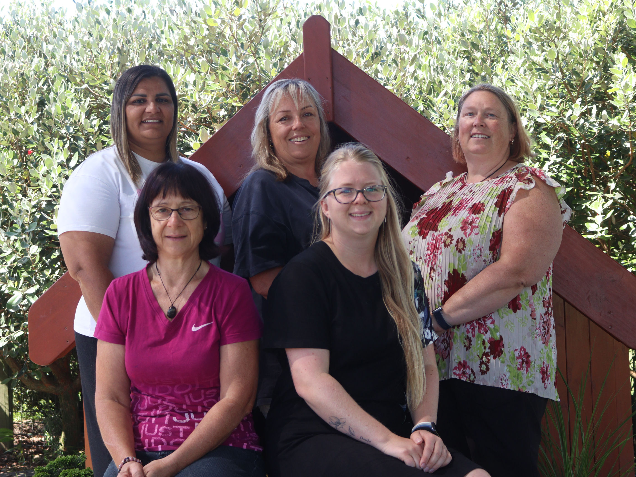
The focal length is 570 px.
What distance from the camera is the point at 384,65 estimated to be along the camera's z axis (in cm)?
527

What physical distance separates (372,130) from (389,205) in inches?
31.0

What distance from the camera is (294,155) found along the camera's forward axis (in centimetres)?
242

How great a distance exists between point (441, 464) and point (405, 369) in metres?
0.34

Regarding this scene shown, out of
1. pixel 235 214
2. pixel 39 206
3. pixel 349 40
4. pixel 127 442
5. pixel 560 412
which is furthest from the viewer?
pixel 349 40

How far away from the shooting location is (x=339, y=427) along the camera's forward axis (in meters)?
1.85

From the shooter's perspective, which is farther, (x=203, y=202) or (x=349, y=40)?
(x=349, y=40)

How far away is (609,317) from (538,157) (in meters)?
1.95

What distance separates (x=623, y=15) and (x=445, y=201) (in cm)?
291

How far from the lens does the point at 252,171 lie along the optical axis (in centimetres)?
237

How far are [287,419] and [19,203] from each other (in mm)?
3084

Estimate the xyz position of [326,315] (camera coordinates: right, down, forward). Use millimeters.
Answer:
(29, 261, 1934)

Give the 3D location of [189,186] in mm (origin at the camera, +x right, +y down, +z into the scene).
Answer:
(-473, -191, 2106)

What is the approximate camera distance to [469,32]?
5.67 m

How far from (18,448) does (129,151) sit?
174 inches

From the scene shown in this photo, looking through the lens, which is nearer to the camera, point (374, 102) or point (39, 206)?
point (374, 102)

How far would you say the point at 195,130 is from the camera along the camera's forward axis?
16.5 ft

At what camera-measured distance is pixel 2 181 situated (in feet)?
14.1

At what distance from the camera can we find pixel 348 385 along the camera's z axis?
6.35 ft

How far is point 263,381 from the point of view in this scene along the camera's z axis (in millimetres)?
2187

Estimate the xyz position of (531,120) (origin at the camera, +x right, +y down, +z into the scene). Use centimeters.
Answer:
(158, -87, 419)

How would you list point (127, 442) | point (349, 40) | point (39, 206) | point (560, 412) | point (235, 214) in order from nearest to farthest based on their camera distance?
1. point (127, 442)
2. point (235, 214)
3. point (560, 412)
4. point (39, 206)
5. point (349, 40)

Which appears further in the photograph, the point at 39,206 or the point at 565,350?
the point at 39,206
